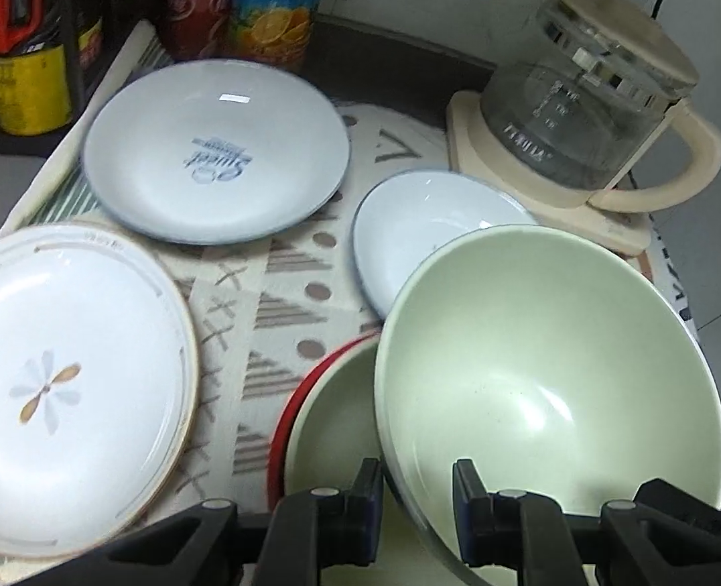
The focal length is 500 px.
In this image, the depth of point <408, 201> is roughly 387 mm.
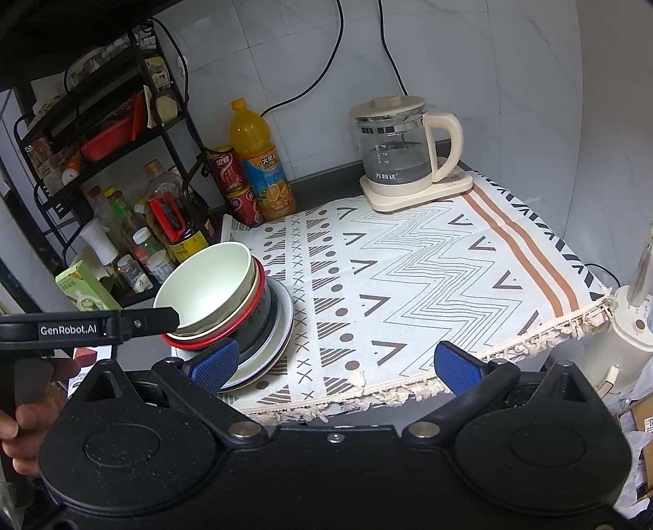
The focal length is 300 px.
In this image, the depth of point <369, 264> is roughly 499 mm.
